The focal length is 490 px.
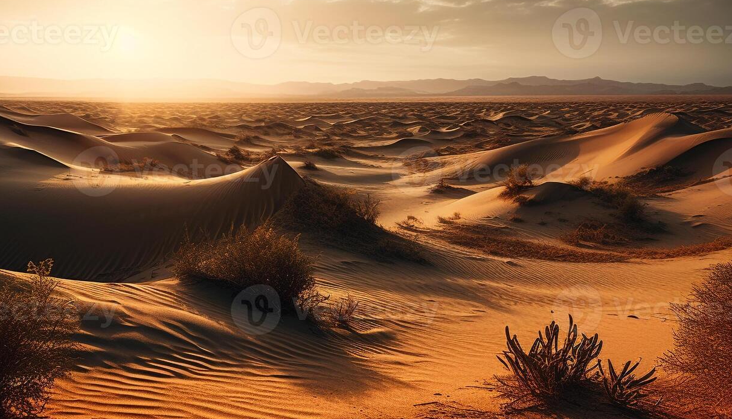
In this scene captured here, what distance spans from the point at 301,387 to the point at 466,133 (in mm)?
38316

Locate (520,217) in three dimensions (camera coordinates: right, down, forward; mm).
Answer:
(4960, 242, 15760)

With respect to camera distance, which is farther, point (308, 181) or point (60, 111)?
point (60, 111)

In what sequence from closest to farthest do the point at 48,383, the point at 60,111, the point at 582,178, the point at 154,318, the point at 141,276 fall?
the point at 48,383
the point at 154,318
the point at 141,276
the point at 582,178
the point at 60,111

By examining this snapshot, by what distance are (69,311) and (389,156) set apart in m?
28.6

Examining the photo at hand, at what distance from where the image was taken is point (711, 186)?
1736 centimetres

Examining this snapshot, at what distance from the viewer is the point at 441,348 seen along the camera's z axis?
19.7 feet

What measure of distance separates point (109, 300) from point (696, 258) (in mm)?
11927

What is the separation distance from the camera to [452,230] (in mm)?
14756

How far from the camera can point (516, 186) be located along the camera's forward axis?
17.0 metres

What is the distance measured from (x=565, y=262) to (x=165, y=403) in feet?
33.8

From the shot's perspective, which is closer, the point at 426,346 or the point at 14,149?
the point at 426,346

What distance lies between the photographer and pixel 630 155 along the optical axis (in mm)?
23280

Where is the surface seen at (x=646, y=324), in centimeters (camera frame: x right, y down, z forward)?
(410, 167, 721)

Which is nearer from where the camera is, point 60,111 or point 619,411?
point 619,411

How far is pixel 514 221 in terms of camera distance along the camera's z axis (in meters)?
15.5

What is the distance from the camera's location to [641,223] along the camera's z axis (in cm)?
1462

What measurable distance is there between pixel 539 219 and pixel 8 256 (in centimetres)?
1385

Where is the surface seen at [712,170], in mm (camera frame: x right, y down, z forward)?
(14363, -1634, 20139)

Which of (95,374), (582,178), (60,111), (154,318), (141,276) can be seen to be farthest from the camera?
(60,111)

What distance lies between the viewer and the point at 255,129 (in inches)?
1731

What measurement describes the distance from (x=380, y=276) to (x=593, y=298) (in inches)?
154

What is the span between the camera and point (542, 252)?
41.6 feet
